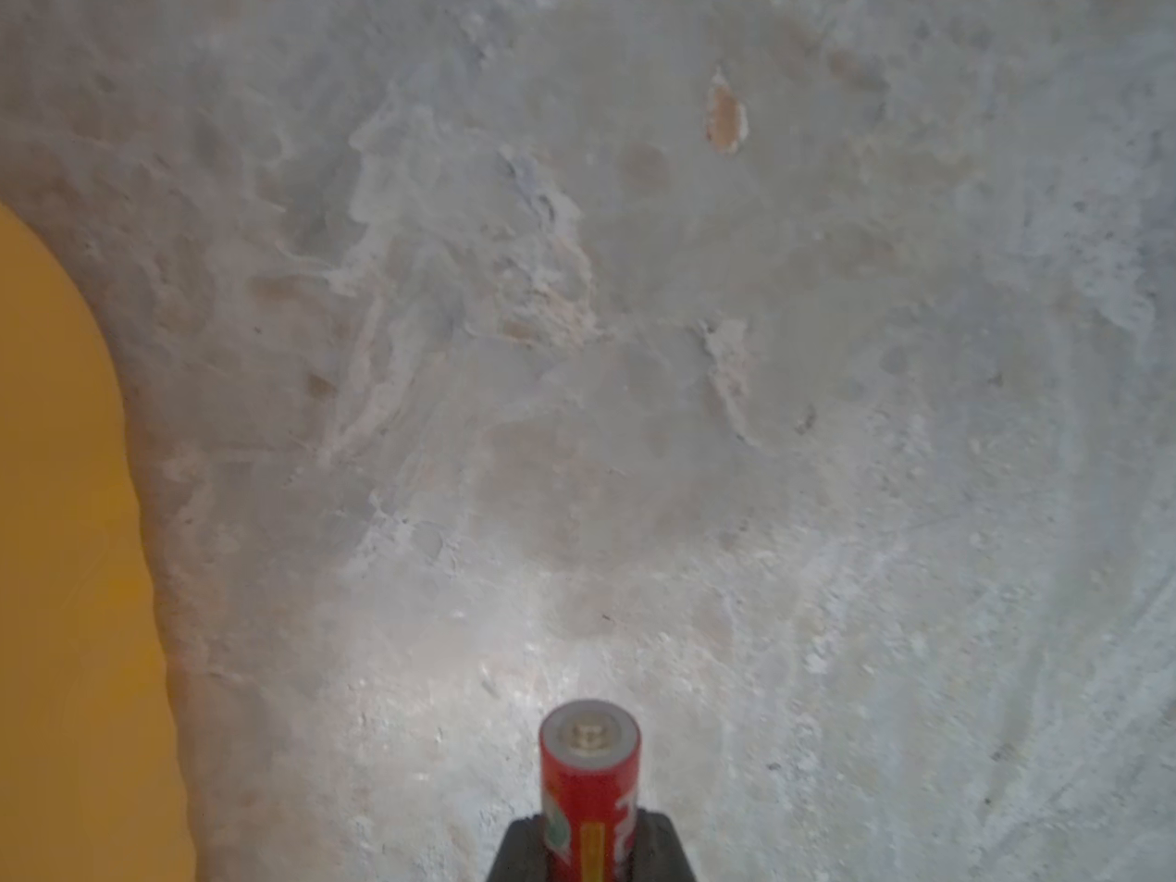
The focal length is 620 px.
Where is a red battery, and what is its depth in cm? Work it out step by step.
Position in the image: (589, 740)
Edges: (549, 854), (629, 854)
Apparent size = 629 - 549 = 80 px
Real size ≈ 1.1 cm
Distance = focal length · real size / apparent size = 620 · 1.1 / 80 = 8.5 cm
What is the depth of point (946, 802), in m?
0.16
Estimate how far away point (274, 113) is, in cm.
10.9
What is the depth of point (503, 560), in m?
0.13
